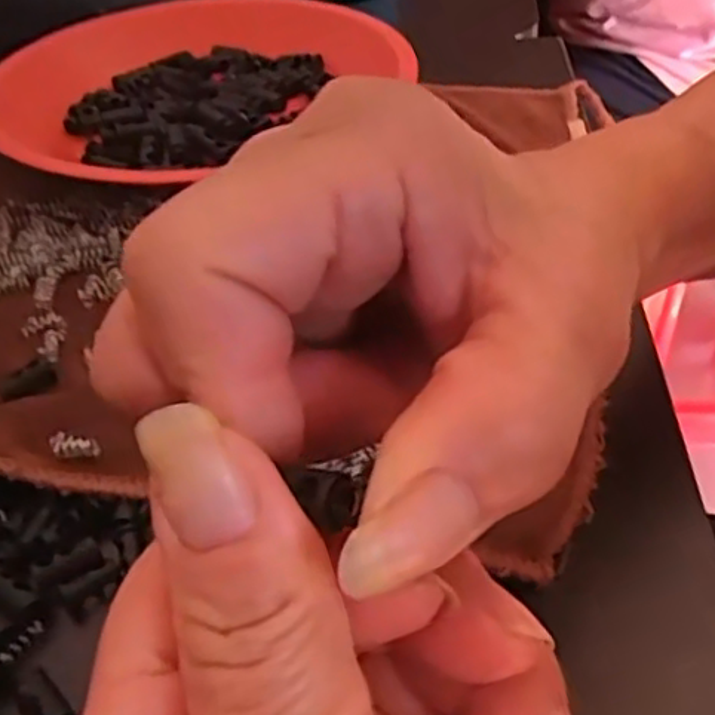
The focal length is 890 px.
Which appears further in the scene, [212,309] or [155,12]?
[155,12]

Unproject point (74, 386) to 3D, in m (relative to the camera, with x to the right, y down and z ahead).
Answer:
(-0.092, 0.009, 0.299)

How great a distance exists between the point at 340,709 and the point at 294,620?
13 millimetres

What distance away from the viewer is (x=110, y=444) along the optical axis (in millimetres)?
274

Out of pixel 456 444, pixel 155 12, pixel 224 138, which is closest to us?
pixel 456 444

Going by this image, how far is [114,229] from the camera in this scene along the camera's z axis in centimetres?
36.2

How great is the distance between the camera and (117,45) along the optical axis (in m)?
0.48

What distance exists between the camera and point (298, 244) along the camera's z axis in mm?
134

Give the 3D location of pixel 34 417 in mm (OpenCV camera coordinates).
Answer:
(-99, 18, 282)

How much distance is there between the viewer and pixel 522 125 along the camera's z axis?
1.363 ft

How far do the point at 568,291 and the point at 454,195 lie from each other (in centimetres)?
2.5

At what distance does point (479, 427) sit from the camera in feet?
0.42

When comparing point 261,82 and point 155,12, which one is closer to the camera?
point 261,82

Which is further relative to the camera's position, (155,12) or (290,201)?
(155,12)

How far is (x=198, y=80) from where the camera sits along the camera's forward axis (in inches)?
18.08

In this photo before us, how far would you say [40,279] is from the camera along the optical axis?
0.35 metres

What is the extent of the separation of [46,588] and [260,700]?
148 millimetres

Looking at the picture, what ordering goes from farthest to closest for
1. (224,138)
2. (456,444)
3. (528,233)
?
(224,138), (528,233), (456,444)

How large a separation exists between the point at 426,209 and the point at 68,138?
1.100 feet

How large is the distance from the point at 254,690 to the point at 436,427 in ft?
0.14

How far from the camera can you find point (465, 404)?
0.13 m

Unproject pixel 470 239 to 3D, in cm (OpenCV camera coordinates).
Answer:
(1.9, -2.0, 14.7)

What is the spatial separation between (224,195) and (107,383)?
3.8cm
